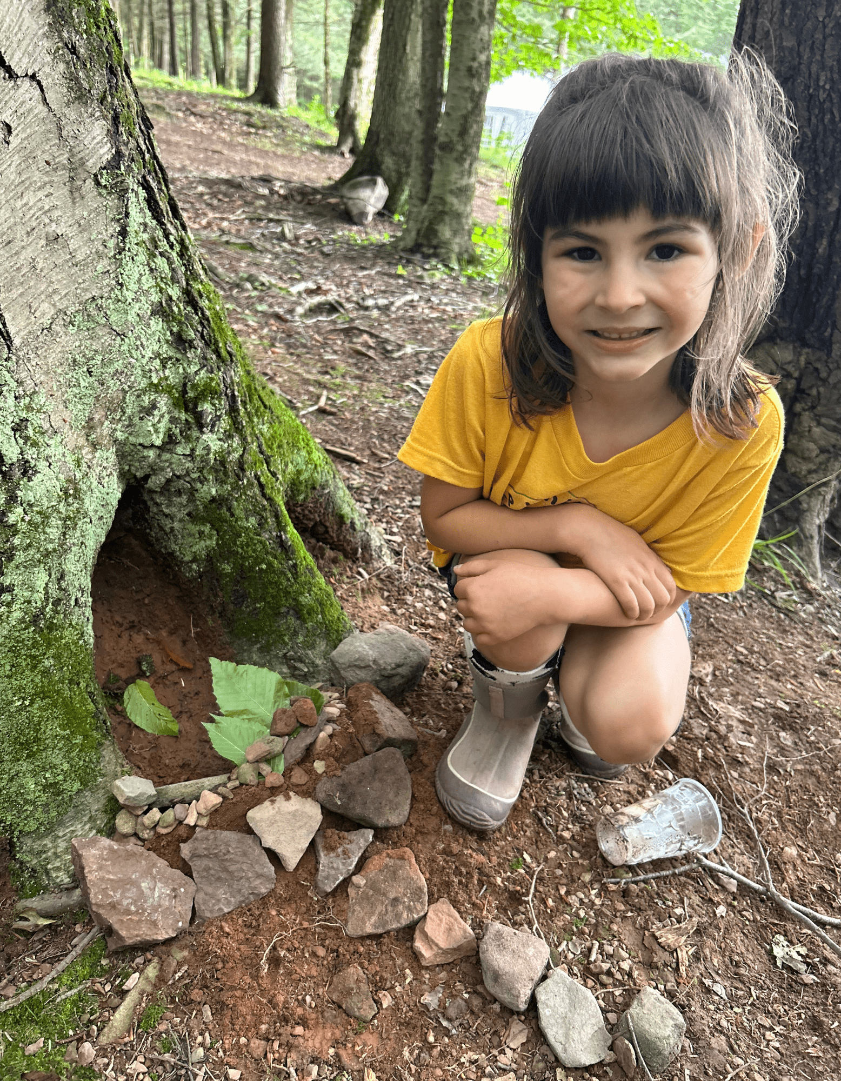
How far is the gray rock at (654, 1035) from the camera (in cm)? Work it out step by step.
Opposite edges: (630, 1006), (678, 1053)
Real size ≈ 4.6 cm
Size in pixels = sqrt((678 - 630)^2 + (1053 - 1006)^2) = 67 px
Focal length ≈ 800 px
Distance = focal length * real size / size in pixels = 800 * 4.6 / 67 = 54.9 cm
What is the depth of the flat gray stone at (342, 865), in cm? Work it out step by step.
Opposite edges: (326, 829), (326, 894)
Real size ≈ 5.0 cm
Size in pixels = 894 - 829 = 65 px
Distance = focal length * real size / size in pixels = 800 * 5.0 / 65 = 61.5 cm
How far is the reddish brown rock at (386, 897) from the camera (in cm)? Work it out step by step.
Opposite edges: (386, 850), (386, 931)
Real size ≈ 6.1 cm
Size in pixels = 931 - 850 = 81 px
Distance = focal length * real size / size in pixels = 800 * 6.1 / 81 = 60.2 cm
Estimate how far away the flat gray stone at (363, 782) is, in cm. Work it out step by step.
Opposite edges: (314, 789), (411, 789)
Real size ≈ 7.8 cm
Size in pixels = 411 - 314 = 97 px
Distance = focal length * real size / size in pixels = 800 * 7.8 / 97 = 64.3 cm
